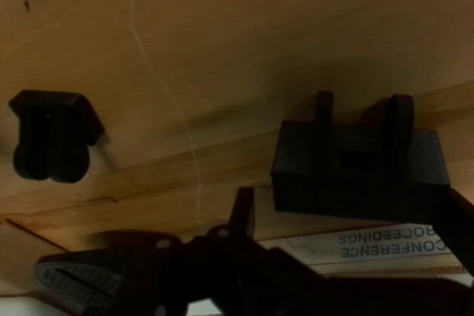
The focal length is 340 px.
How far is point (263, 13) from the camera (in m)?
0.132
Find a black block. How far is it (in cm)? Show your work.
Position in the image: (359, 194)
Edge pixels: (275, 149), (444, 162)
Span in the image = √((444 − 275)² + (162 − 149)²) = 169 px
Physical span ≈ 7.4 cm
Distance = focal length × physical span ÷ span in the image = 340 × 7.4 ÷ 169 = 14.9 cm
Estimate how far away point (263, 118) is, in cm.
17.1
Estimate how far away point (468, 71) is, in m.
0.138
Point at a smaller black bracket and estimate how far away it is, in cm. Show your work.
Position in the image: (56, 134)
Edge pixels: (53, 180), (58, 91)
Span in the image = √((58 − 53)² + (180 − 91)²) = 89 px
Physical span ≈ 4.6 cm
Distance = focal length × physical span ÷ span in the image = 340 × 4.6 ÷ 89 = 17.6 cm
